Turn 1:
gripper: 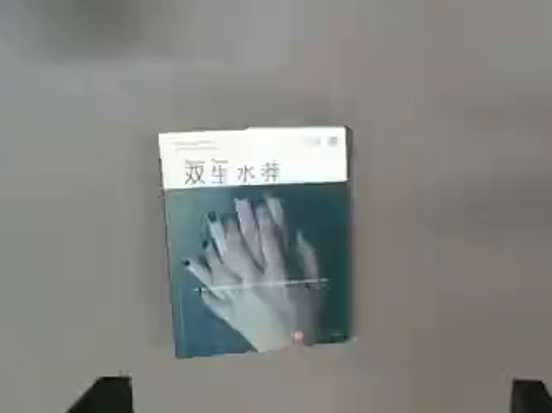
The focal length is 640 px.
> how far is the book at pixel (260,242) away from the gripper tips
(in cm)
44.0
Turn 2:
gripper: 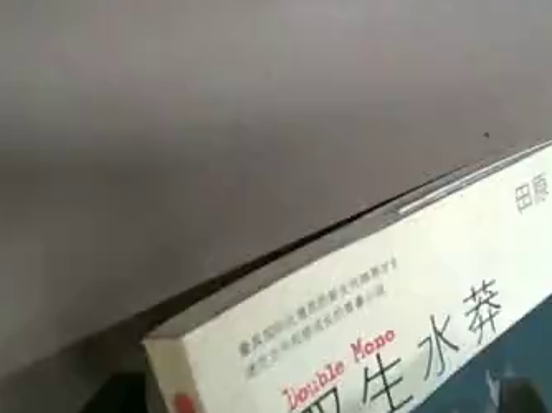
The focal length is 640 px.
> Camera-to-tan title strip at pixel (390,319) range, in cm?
17.0
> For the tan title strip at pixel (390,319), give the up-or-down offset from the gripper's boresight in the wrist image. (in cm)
up 1.2
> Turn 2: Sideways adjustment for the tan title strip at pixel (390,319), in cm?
right 1.6
